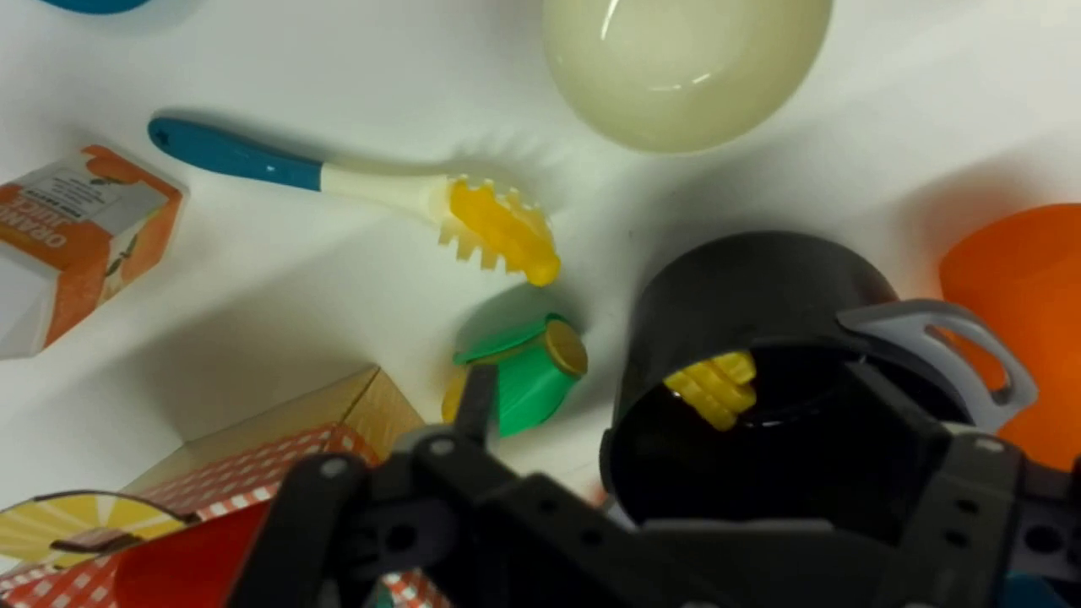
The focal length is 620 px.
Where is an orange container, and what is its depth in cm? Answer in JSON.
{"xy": [1011, 268], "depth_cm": 21.2}
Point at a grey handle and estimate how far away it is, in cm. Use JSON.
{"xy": [899, 322], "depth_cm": 18.2}
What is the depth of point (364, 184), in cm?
24.8
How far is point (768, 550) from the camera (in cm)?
9.2
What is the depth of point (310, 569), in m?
0.085
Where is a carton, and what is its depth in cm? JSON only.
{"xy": [91, 209], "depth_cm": 22.5}
